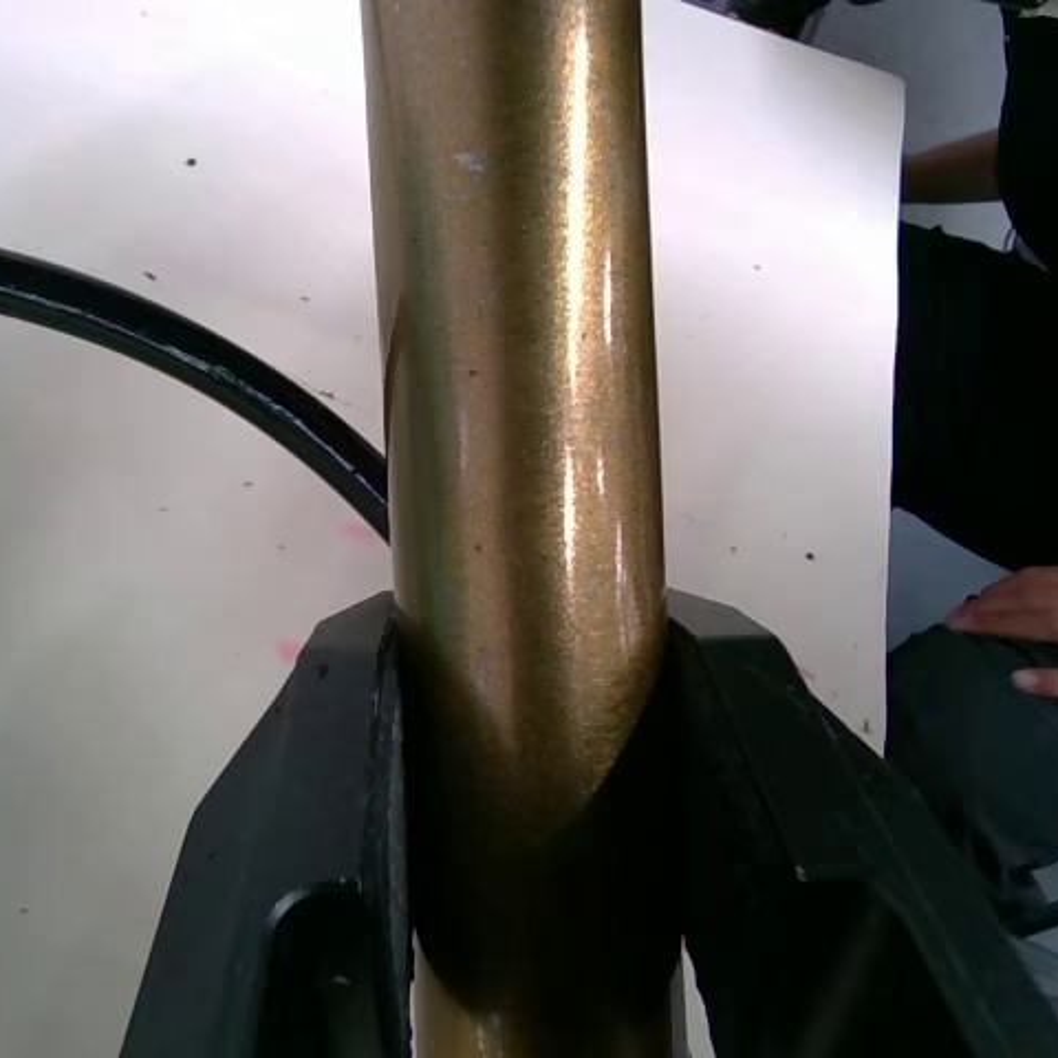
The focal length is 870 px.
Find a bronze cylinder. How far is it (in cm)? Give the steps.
Location: (505, 104)
Edge pixels: (394, 532), (660, 520)
Size in the image = √((660 − 394)² + (532 − 520)²) = 266 px
Physical size ≈ 2.4 cm
Depth = focal length × physical size ÷ size in the image = 870 × 2.4 ÷ 266 = 7.8 cm
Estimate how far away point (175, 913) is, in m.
0.058
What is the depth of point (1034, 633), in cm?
56.7
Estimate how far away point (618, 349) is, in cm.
7.6
